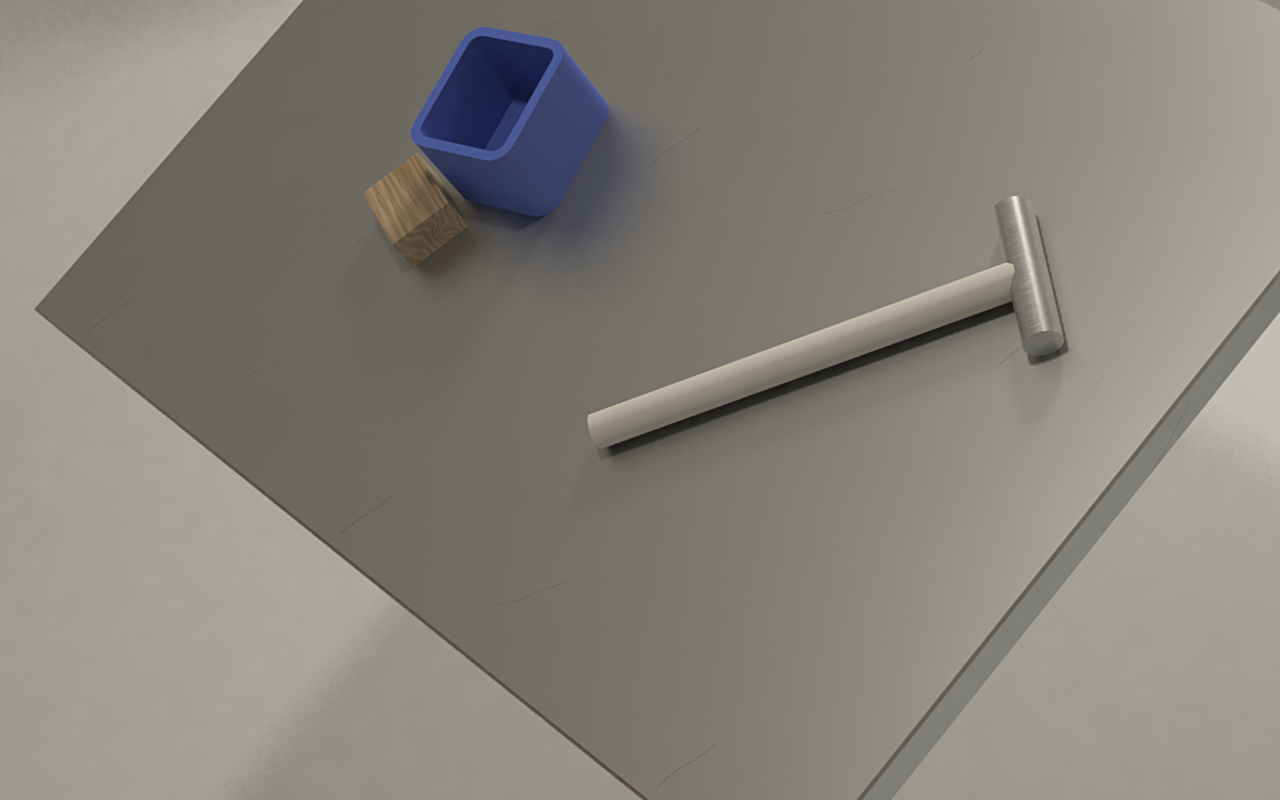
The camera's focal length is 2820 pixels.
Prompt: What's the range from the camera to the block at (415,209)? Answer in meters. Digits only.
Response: 2.07

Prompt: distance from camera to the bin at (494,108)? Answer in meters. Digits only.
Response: 2.11

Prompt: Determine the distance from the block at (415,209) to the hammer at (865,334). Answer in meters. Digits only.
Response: 0.40

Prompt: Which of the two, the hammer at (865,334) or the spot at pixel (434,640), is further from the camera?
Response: spot at pixel (434,640)

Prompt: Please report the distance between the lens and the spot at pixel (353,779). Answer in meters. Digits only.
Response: 2.88

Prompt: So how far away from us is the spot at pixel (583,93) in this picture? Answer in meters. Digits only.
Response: 2.05

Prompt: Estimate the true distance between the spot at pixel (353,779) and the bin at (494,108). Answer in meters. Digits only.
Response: 1.00

